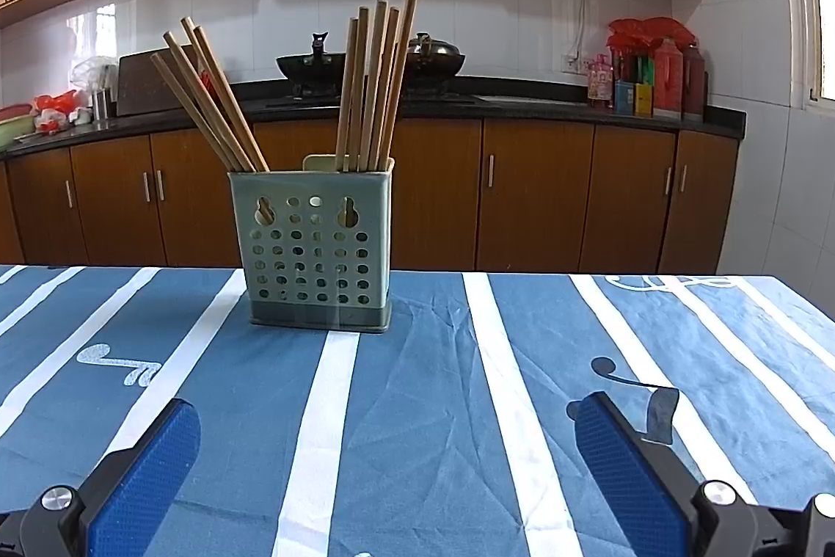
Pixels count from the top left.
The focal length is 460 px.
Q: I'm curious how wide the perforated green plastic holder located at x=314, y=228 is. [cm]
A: 12.8 centimeters
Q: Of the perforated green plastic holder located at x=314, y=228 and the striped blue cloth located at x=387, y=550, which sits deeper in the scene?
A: The perforated green plastic holder
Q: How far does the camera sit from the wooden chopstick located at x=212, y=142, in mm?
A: 332 millimeters
